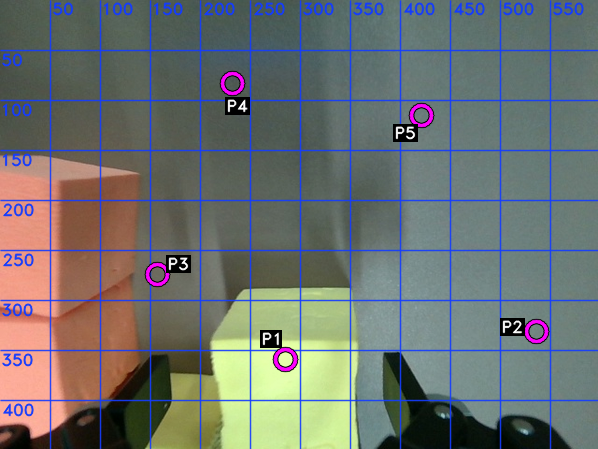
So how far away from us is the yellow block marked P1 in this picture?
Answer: Somewhere near 14.0 centimetres.
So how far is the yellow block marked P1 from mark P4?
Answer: 13.7 centimetres
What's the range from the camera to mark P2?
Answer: It's 20.0 centimetres away.
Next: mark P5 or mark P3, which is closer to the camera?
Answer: Closer: mark P5
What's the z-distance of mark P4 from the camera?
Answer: It's 18.6 centimetres away.
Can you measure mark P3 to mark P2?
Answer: ~21.8 centimetres
